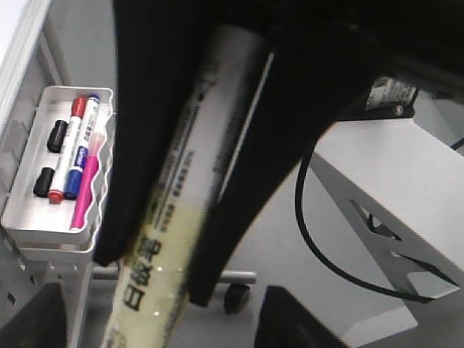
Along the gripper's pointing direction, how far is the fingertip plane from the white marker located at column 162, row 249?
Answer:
Moving straight along its axis, the tool tip reaches the level of the white marker located at column 162, row 249 after 0.4 inches.
